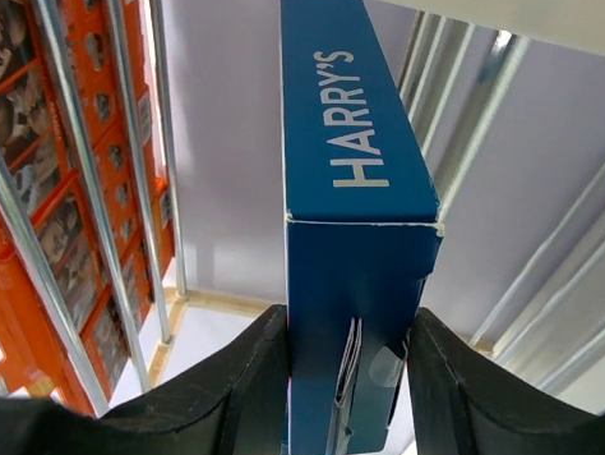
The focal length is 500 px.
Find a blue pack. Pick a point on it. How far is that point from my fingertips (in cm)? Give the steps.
Where the fingertips would meet: at (341, 311), depth ≈ 14.9 cm
Blue pack: at (363, 230), depth ≈ 11.0 cm
Forward = object depth − fingertip depth = 11.0 − 14.9 = -3.9 cm
Right of the fingertips ≈ 0.6 cm
Down from the fingertips ≈ -2.2 cm
Straight-line distance = √(forward² + right² + down²) = √((-3.9)² + 0.6² + (-2.2)²) = 4.5 cm
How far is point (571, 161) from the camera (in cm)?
37.9
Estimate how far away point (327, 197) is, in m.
0.111
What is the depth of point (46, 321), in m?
0.259
